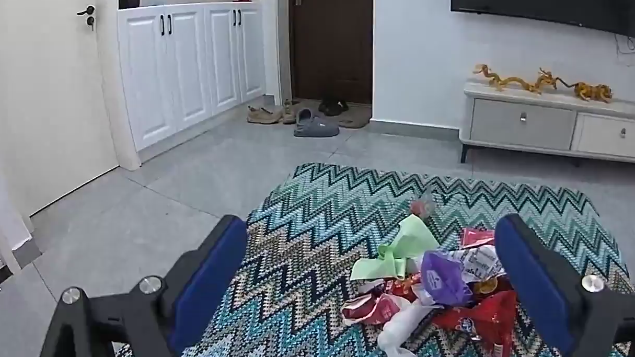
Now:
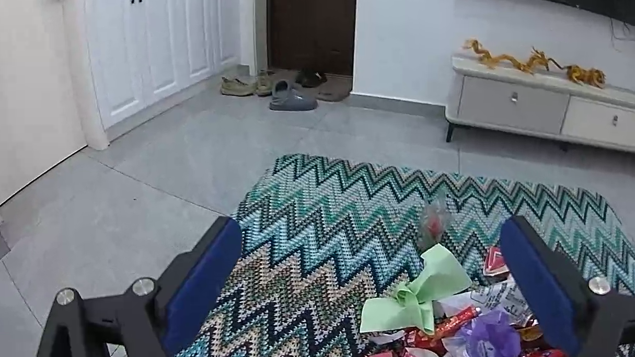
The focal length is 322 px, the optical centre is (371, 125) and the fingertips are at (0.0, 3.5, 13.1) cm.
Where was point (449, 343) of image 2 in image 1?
[417, 289]
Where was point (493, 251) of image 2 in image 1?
[468, 231]
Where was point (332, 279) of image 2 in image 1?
[335, 249]
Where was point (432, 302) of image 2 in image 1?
[406, 259]
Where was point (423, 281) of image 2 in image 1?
[399, 241]
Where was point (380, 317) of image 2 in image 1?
[366, 270]
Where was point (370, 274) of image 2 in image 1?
[365, 247]
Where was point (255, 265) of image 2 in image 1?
[275, 240]
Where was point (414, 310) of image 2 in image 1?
[390, 262]
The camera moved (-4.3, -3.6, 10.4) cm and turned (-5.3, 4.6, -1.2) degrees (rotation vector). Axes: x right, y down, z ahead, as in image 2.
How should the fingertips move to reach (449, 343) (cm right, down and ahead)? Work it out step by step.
Match in image 1: (417, 289)
Lens distortion: too large to triangulate
Estimated depth ≈ 20.9 cm
Right of the camera ≈ 6.3 cm
Down from the camera ≈ 17.4 cm
From the fingertips = (right, down, depth) - fingertips = (6.3, 17.4, 20.9) - (0.0, 3.5, 13.1) = (6.3, 13.9, 7.8) cm
Would the fingertips close on that exact spot? no
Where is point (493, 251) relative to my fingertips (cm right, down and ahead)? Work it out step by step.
Match in image 1: (468, 231)
Lens distortion: too large to triangulate
Estimated depth ≈ 32.6 cm
Right of the camera ≈ 13.8 cm
Down from the camera ≈ 14.2 cm
From the fingertips = (right, down, depth) - fingertips = (13.8, 14.2, 32.6) - (0.0, 3.5, 13.1) = (13.8, 10.7, 19.5) cm
Would the fingertips close on that exact spot? no
